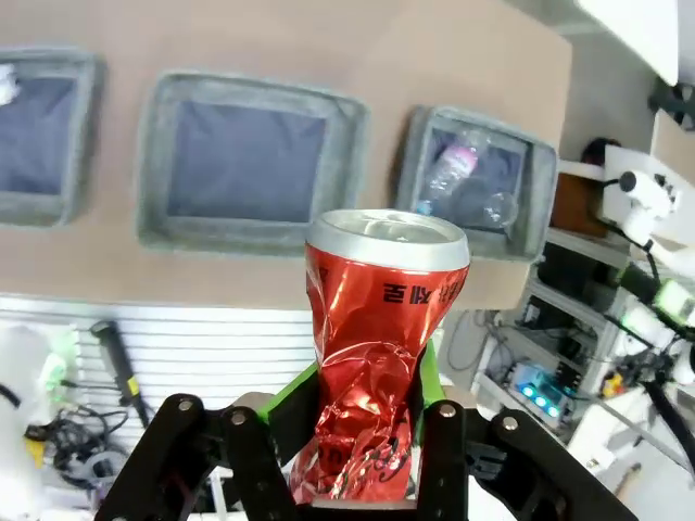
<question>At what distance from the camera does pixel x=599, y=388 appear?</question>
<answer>About 142.1 centimeters.</answer>
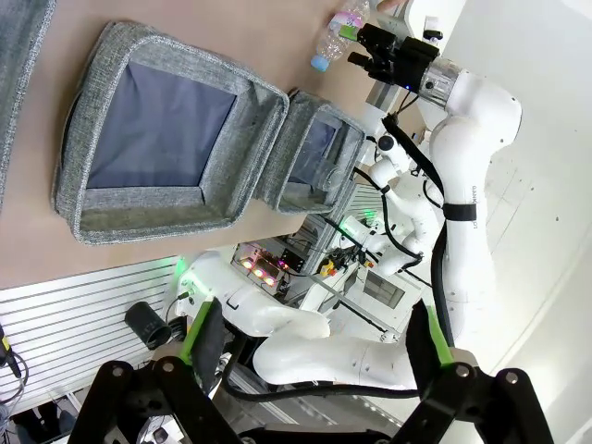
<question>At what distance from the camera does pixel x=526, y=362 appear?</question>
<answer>About 242.7 centimeters.</answer>
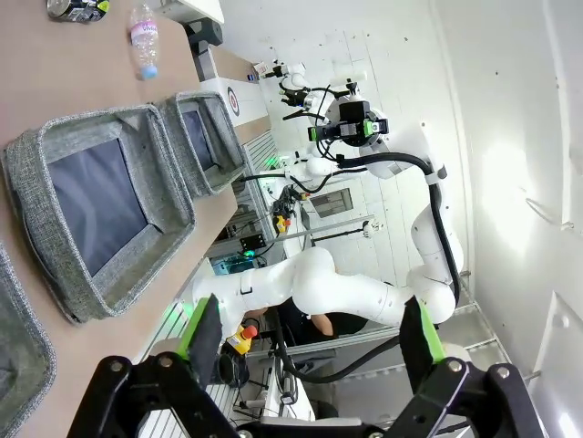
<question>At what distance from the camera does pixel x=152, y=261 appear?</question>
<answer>About 46.5 centimeters.</answer>
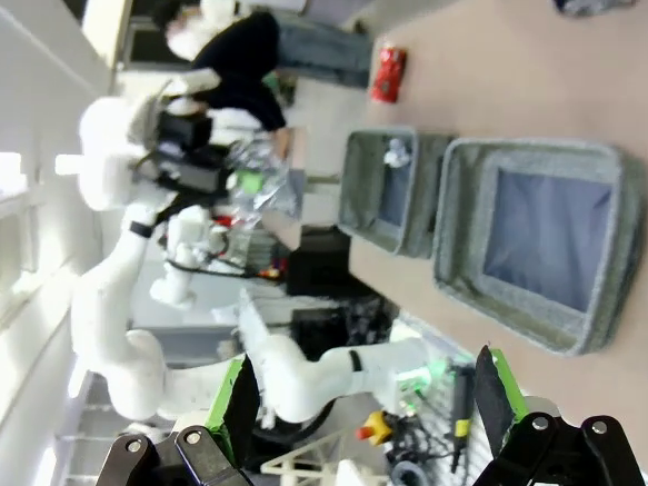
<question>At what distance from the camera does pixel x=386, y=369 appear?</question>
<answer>About 90.1 centimeters.</answer>
